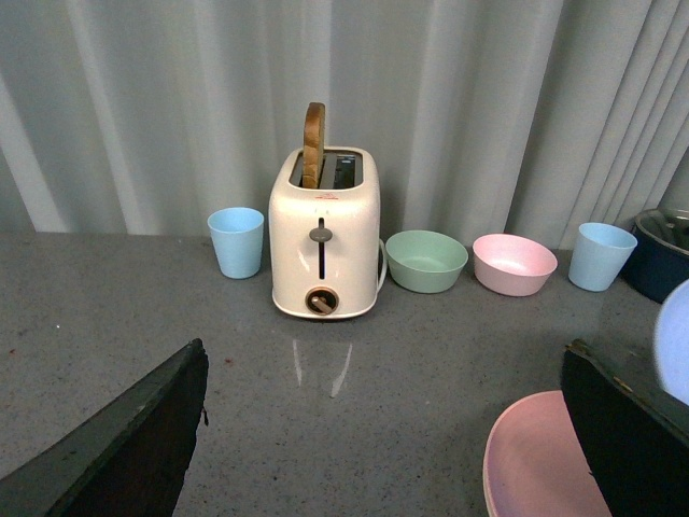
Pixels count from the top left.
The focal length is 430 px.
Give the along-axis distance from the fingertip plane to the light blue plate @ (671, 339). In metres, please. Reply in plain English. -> The axial distance from the jaws to the light blue plate @ (671, 339) is 0.178 m.
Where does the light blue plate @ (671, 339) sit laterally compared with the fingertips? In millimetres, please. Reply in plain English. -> The lateral move that lines the hand up with the light blue plate @ (671, 339) is 244 mm right.
